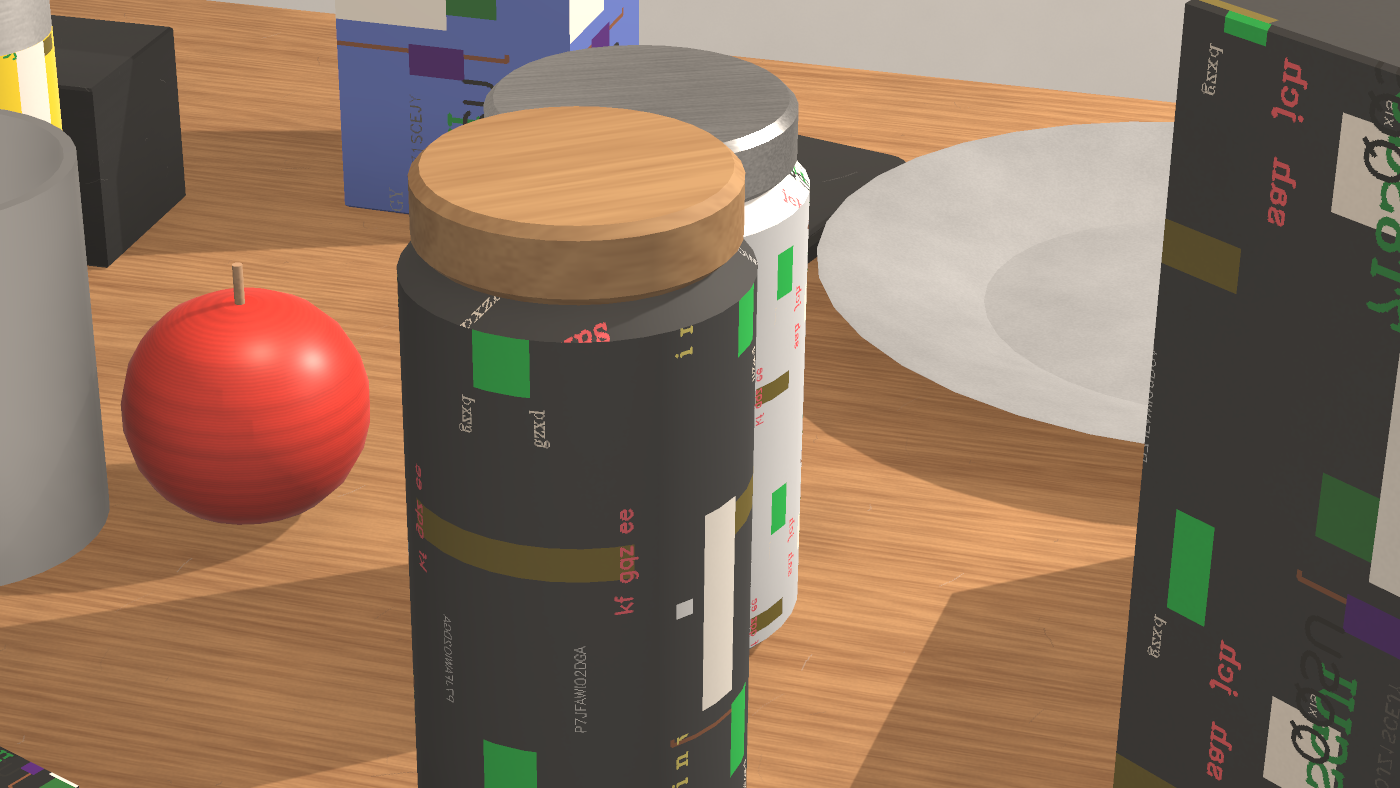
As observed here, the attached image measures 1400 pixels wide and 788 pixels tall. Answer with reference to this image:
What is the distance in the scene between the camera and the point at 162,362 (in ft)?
2.22

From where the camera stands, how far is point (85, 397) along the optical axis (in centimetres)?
68.1

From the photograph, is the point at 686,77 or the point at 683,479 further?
the point at 686,77

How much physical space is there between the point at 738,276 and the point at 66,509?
238 millimetres

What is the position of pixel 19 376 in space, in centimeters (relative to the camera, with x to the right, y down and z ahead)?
(-15.7, -0.4, 65.6)

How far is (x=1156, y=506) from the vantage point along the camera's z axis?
45.1 cm

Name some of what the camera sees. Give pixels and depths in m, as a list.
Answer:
- jar (579, 452): 0.501 m

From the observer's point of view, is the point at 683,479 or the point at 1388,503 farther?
the point at 683,479

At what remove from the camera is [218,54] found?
100.2 cm

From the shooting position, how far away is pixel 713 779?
54.8cm

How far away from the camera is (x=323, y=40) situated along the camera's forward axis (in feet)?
3.33

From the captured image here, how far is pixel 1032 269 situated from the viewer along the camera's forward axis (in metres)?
0.83

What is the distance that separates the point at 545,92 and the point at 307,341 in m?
0.10

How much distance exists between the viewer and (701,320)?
500 mm

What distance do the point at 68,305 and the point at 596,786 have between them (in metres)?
0.21

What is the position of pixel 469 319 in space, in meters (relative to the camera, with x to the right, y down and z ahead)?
(-0.040, -0.013, 0.497)

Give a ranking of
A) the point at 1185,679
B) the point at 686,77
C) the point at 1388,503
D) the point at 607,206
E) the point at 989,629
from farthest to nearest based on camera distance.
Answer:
the point at 989,629
the point at 686,77
the point at 607,206
the point at 1185,679
the point at 1388,503

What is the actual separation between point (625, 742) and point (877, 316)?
269 millimetres
